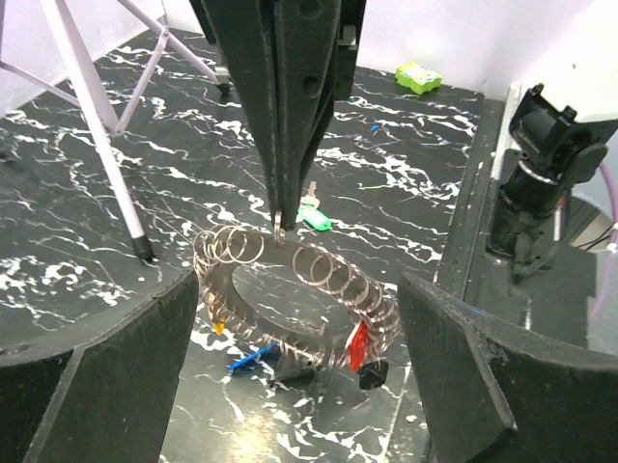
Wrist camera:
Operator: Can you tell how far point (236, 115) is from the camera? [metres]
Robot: 0.603
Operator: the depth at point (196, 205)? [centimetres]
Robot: 47.8
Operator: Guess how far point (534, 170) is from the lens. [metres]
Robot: 0.419
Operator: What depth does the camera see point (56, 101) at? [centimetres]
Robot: 63.2
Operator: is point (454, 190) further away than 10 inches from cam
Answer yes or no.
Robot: Yes.
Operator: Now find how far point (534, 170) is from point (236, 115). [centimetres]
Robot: 42.6
